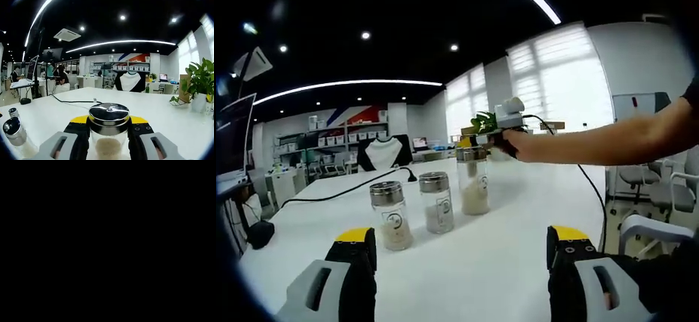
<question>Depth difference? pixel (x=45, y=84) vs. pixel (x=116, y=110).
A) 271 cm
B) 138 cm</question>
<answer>B)</answer>
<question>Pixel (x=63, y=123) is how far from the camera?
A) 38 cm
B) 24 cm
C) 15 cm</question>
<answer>B)</answer>
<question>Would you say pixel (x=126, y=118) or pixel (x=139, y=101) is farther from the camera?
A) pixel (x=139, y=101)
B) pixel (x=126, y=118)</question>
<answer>A)</answer>
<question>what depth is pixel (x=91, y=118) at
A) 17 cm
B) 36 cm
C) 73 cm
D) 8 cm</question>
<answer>D)</answer>
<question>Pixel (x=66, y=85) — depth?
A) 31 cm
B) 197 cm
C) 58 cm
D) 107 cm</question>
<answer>B)</answer>
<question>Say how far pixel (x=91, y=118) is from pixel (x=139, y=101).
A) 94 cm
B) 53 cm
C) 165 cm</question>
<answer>B)</answer>
